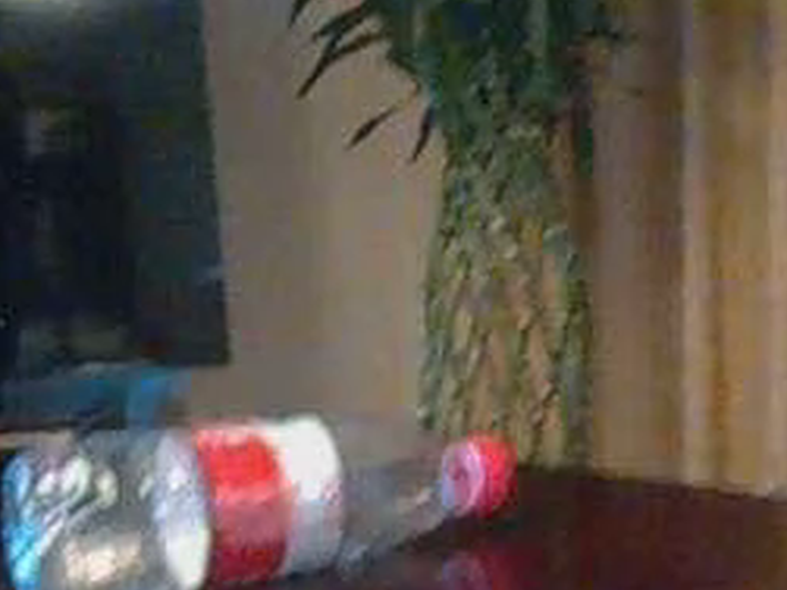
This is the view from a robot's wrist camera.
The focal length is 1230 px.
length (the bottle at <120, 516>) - 211 millimetres
